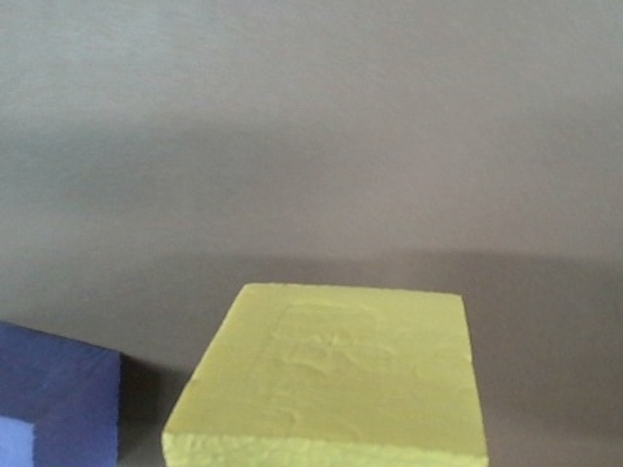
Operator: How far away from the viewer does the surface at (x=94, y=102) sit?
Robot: 242 mm
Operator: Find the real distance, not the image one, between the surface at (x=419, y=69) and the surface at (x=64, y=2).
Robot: 132 mm
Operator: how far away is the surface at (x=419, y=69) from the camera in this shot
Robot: 212 mm
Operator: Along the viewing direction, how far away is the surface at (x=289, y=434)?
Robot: 110 mm
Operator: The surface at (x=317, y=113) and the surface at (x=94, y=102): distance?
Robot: 87 mm
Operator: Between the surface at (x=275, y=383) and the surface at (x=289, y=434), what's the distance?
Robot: 15 mm
